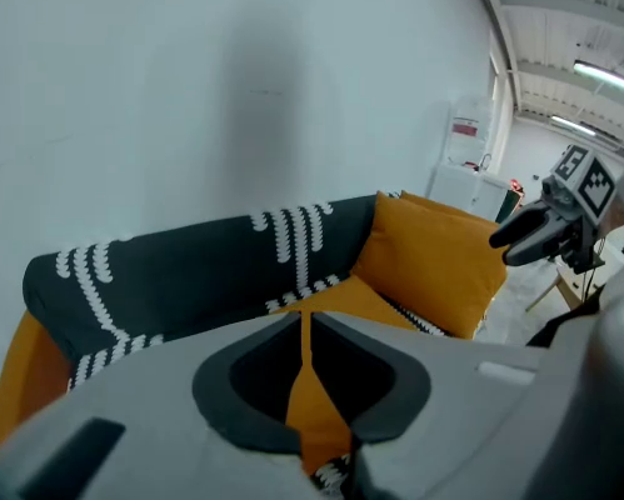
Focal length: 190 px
How far off is the point at (337, 101) from whoever took this picture in mm? -> Approximately 517 millimetres.
Tell me how far into the scene the point at (213, 204) sits, measured from the camera. In mm, please. -> 491 millimetres, roughly.
depth from camera for the point at (434, 295)
In mm, please. -> About 565 millimetres from the camera.
What's farther from the viewpoint: the point at (269, 69) or the point at (375, 125)? -> The point at (375, 125) is the more distant one.
